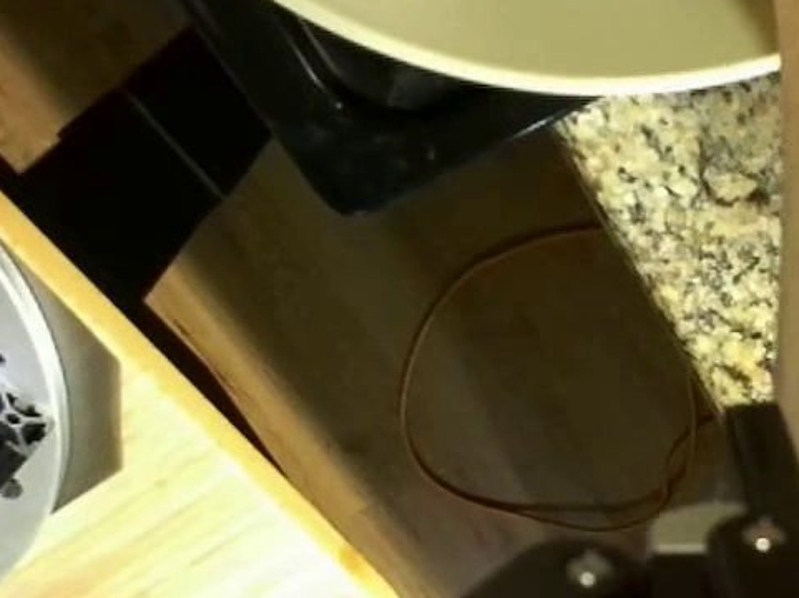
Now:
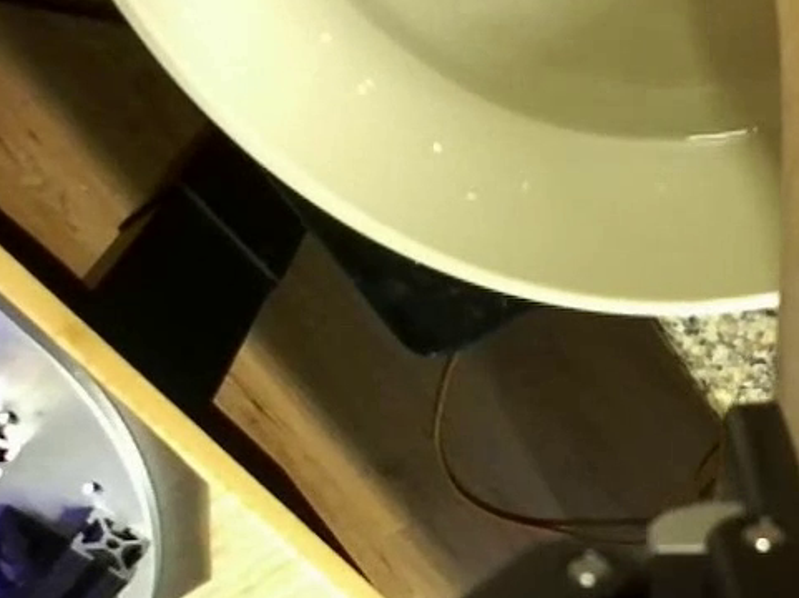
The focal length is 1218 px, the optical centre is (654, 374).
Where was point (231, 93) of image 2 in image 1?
out of view
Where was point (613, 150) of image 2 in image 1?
out of view
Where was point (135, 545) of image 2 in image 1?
[38, 423]
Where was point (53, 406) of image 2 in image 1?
out of view
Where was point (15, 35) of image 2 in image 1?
out of view
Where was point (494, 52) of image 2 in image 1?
out of view
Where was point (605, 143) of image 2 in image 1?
out of view
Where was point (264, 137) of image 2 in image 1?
out of view
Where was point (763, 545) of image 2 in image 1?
on the gripper
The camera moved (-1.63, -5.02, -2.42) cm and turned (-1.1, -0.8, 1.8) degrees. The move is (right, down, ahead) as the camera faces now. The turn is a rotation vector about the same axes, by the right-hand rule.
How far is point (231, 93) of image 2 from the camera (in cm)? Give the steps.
Match in image 1: out of view, so can't triangulate
Depth ≈ 26.6 cm
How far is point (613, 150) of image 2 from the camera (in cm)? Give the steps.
Match in image 1: out of view, so can't triangulate
Depth ≈ 34.0 cm
